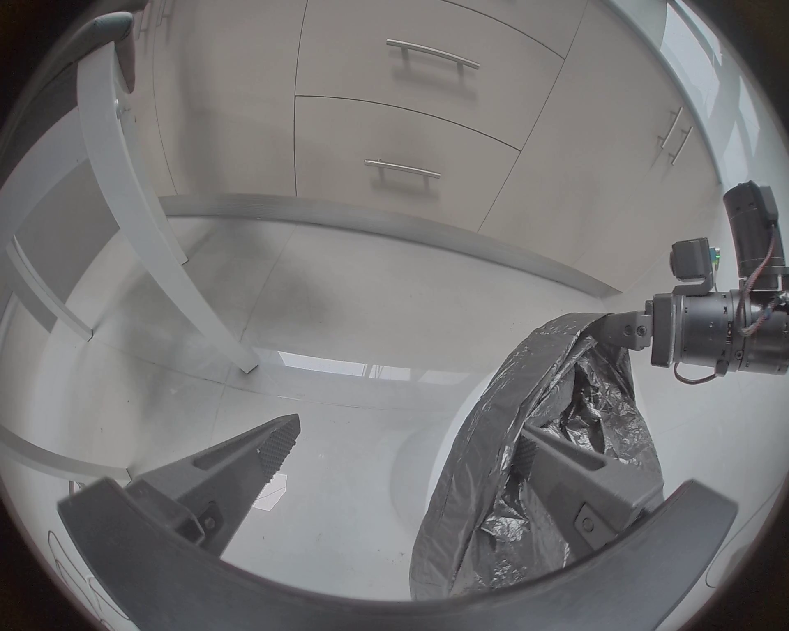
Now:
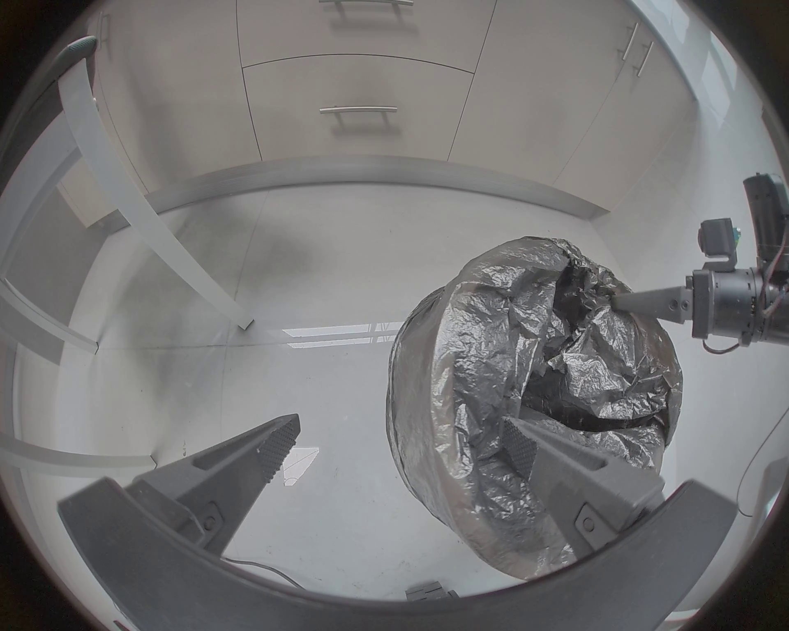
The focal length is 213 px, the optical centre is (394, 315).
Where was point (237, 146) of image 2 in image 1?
[275, 175]
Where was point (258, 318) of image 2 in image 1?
[262, 363]
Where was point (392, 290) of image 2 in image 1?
[404, 361]
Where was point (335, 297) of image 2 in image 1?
[345, 358]
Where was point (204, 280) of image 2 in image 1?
[215, 325]
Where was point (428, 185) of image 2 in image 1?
[453, 250]
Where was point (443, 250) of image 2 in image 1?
[459, 323]
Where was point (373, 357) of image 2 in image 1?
[374, 429]
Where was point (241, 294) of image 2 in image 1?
[249, 332]
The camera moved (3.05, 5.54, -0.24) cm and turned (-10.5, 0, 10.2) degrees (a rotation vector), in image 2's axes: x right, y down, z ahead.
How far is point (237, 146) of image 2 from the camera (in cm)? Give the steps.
Same point in image 1: (275, 175)
Lens distortion: too large to triangulate
Estimated depth ≈ 33.1 cm
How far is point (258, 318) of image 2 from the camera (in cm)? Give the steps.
Same point in image 1: (262, 363)
Lens distortion: too large to triangulate
Estimated depth ≈ 34.1 cm
